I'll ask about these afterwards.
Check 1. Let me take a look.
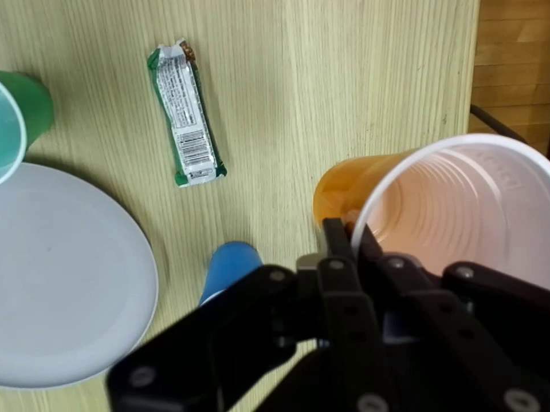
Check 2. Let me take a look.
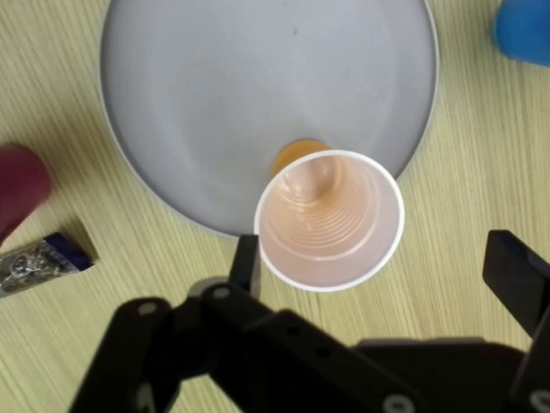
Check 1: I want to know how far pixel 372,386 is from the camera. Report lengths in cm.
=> Pixel 372,386 sits 7.3 cm from the camera.
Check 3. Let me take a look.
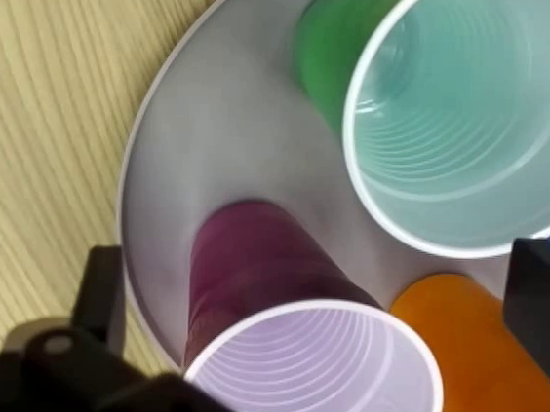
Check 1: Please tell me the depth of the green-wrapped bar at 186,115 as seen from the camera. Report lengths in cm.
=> Along the camera's viewing axis, the green-wrapped bar at 186,115 is 38.8 cm out.
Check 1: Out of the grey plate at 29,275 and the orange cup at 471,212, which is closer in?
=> Comparing the grey plate at 29,275 with the orange cup at 471,212, the nearer to the camera is the orange cup.
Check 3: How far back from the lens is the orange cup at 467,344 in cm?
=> The orange cup at 467,344 is at a depth of 33.5 cm.
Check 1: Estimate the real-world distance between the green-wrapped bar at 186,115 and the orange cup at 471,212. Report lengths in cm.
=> Measured in 3D, the distance from the green-wrapped bar at 186,115 to the orange cup at 471,212 is 27.1 cm.
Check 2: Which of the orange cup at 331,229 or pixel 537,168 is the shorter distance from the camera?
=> The nearer to the camera, of the orange cup at 331,229 and pixel 537,168, is the orange cup at 331,229.
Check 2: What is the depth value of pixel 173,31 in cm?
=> Pixel 173,31 has a depth from the camera of 32.8 cm.
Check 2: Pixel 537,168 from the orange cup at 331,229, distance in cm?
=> Going straight from pixel 537,168 to the orange cup at 331,229 covers 21.3 cm.
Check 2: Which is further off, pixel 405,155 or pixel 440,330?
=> Of pixel 405,155 and pixel 440,330, the more remote from the camera is pixel 440,330.
